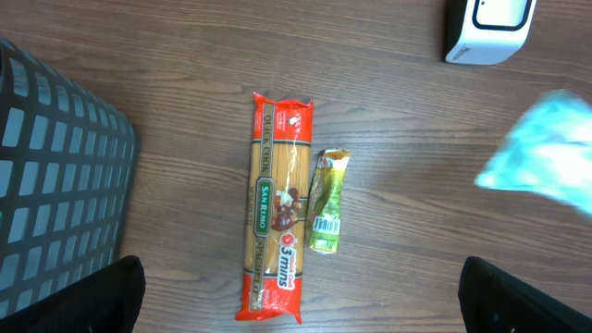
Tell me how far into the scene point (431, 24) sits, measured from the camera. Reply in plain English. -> From the viewpoint of this photo, point (431, 24) is 0.458 m away.
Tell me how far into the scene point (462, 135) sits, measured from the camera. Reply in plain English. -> From the viewpoint of this photo, point (462, 135) is 0.451 m away.
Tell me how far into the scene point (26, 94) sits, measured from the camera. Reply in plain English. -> From the viewpoint of this photo, point (26, 94) is 0.220 m away.
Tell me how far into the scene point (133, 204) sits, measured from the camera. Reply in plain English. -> From the viewpoint of this photo, point (133, 204) is 0.437 m away.
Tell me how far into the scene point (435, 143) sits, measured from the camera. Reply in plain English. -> From the viewpoint of this photo, point (435, 143) is 0.450 m away.
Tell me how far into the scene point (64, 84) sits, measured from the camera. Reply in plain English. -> From the viewpoint of this photo, point (64, 84) is 0.273 m away.
